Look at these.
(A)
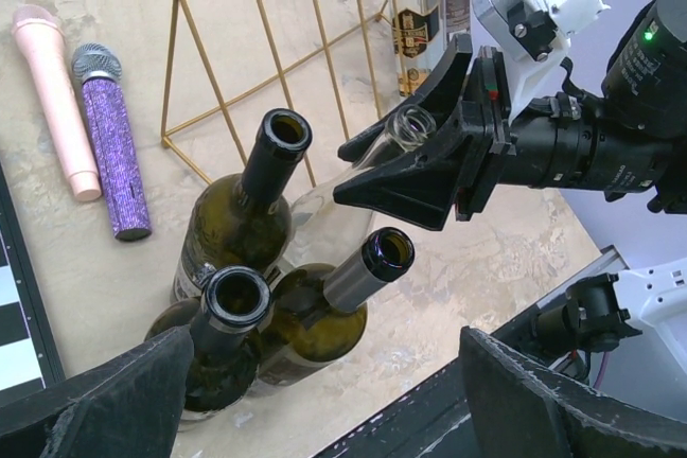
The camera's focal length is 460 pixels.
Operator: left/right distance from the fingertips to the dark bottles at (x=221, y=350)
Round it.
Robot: Left: 0.06 metres.
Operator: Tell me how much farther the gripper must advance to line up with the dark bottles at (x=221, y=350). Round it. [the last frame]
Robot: 0.04 metres.
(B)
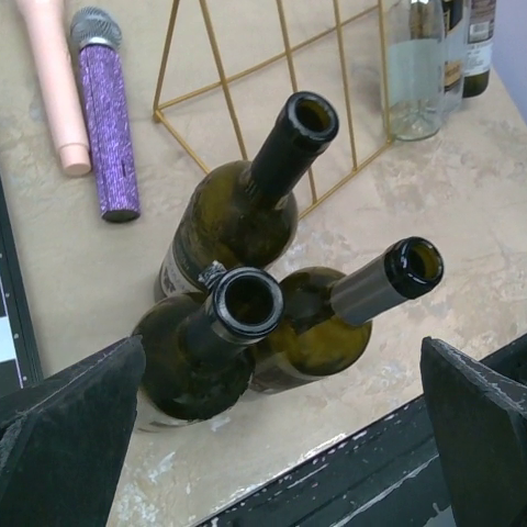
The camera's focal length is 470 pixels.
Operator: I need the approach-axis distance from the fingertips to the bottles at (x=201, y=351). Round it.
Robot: 0.04 metres.
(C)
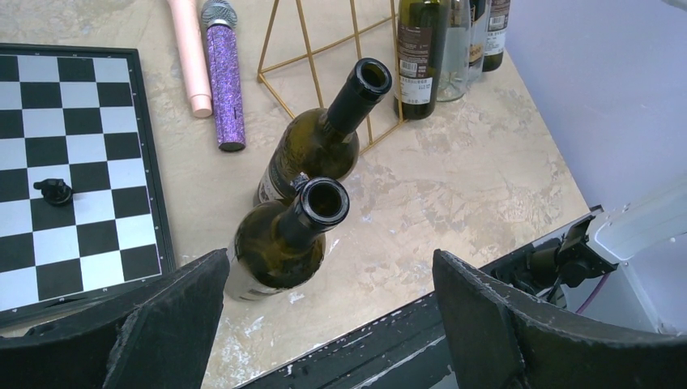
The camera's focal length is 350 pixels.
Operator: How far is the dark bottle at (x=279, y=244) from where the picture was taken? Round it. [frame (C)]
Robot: 0.25 metres.
